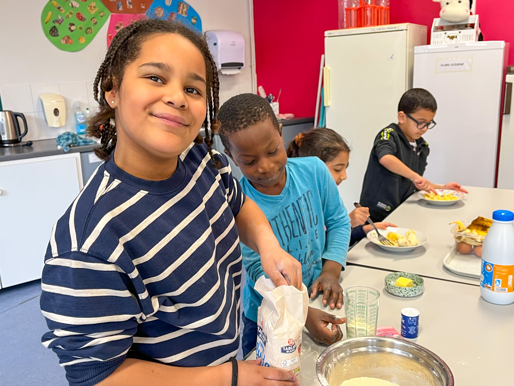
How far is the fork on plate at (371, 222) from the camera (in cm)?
146.4
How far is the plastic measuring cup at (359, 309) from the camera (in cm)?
89.2
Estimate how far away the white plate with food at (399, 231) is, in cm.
145.3
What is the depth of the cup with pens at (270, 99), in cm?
437.1
